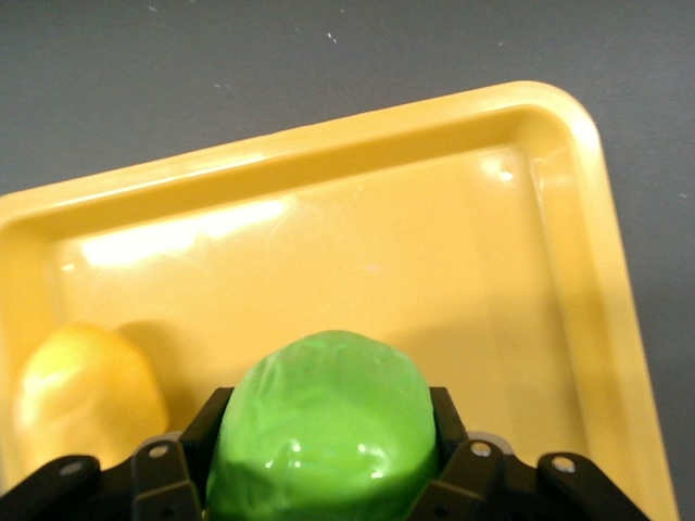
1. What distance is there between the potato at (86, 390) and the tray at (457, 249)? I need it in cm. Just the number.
19.6
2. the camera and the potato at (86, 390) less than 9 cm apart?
No.
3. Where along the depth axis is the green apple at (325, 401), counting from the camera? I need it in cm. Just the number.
11.5
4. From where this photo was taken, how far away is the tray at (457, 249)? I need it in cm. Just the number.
23.5
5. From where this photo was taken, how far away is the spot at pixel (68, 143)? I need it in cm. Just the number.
24.6
